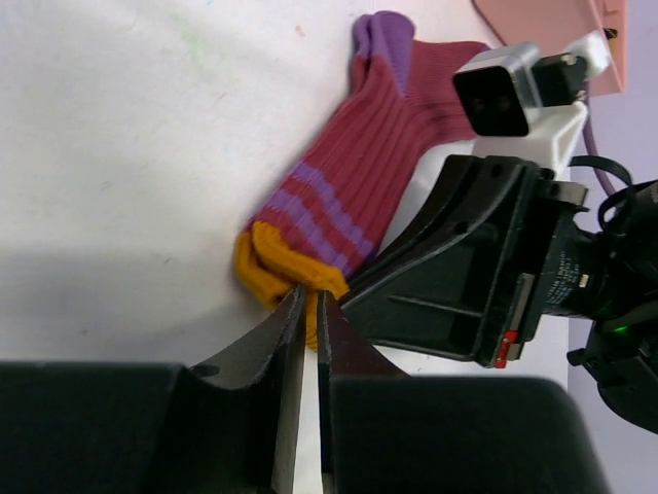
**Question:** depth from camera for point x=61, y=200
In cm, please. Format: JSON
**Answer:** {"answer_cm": 12.4}

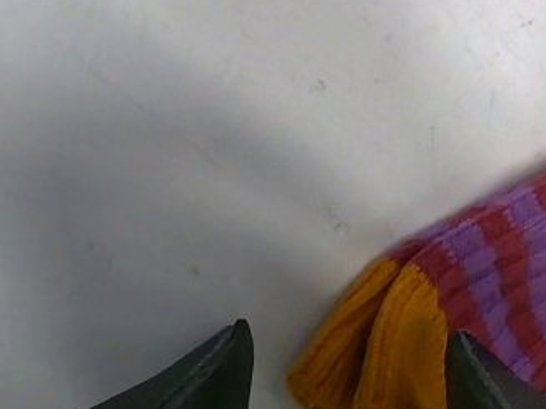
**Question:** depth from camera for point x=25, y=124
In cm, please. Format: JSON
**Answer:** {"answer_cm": 12.3}

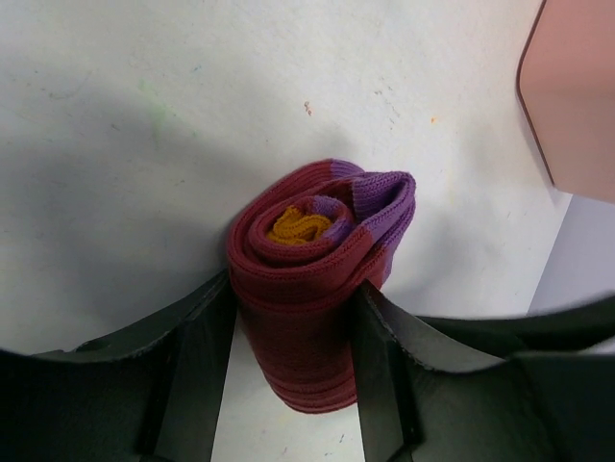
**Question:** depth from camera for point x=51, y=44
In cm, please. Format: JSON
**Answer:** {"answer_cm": 9.3}

